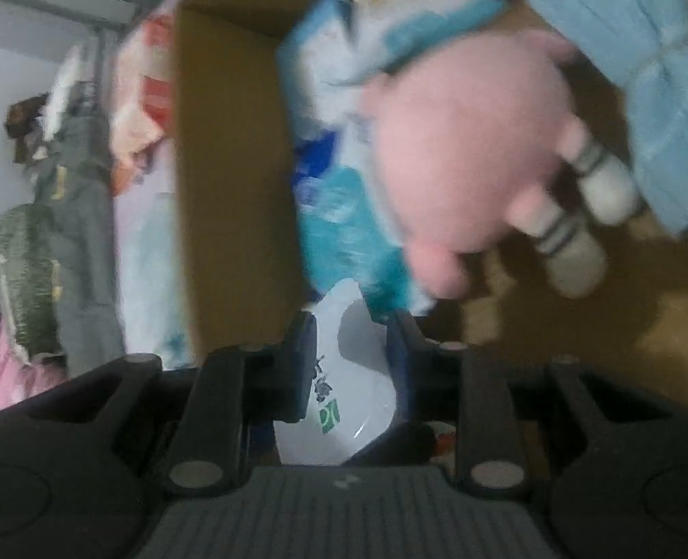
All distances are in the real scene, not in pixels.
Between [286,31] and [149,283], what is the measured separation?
22.6 cm

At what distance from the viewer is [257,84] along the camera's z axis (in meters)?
0.355

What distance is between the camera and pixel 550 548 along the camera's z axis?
48 mm

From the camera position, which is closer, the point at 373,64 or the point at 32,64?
the point at 373,64

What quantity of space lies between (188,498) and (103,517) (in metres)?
0.011

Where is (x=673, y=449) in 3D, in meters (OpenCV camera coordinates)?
(0.045, 0.026, 0.058)

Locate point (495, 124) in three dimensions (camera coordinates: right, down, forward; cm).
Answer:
(6.1, -6.1, 19.2)

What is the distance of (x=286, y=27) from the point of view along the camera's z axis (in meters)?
0.374

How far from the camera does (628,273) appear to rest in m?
0.204

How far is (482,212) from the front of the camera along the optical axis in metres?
0.202

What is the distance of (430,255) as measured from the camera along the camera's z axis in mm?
227

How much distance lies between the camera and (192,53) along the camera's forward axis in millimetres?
330

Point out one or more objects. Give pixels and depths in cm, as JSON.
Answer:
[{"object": "packet", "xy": [346, 382], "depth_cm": 14.3}]

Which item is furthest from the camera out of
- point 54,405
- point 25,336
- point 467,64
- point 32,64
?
point 32,64

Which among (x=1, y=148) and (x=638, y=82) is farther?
(x=1, y=148)

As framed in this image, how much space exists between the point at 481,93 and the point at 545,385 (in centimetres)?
14.7

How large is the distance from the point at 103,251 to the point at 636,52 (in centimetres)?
69.2

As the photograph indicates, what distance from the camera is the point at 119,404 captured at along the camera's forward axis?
73 millimetres
